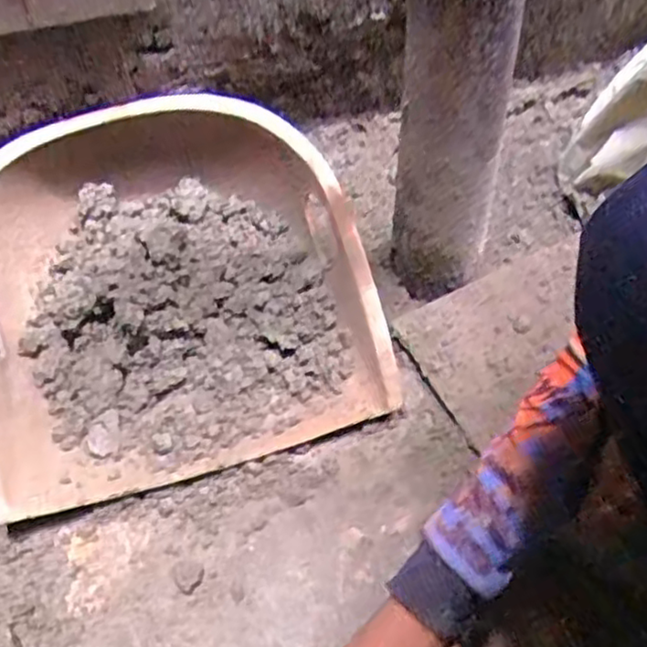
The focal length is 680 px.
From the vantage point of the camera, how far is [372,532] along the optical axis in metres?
0.607

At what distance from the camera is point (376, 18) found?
2.621 ft

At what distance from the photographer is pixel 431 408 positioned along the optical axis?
0.675m

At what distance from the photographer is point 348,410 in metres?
0.667

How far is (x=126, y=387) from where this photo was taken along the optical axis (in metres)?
0.677

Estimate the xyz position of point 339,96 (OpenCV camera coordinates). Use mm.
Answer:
(20, -294, 876)

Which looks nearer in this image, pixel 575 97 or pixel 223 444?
pixel 223 444

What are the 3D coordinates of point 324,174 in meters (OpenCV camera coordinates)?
(0.001, -0.164, 0.745)

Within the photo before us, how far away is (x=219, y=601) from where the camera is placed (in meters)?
0.572

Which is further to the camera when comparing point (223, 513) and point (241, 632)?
point (223, 513)

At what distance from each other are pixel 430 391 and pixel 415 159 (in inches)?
8.87

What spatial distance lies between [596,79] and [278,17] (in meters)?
0.481

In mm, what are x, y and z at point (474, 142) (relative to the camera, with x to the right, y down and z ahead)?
(136, -164, 619)

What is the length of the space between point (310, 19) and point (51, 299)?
44.3cm

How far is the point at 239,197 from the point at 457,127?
0.298 meters

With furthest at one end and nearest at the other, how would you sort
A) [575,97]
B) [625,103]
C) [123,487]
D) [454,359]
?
[575,97], [625,103], [454,359], [123,487]

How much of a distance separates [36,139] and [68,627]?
0.506m

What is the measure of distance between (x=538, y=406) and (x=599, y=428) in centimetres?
3.9

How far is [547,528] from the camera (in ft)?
1.412

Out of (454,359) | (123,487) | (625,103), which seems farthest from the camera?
(625,103)

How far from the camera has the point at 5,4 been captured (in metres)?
0.645

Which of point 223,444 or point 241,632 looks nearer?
point 241,632

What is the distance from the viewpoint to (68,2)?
0.676 meters
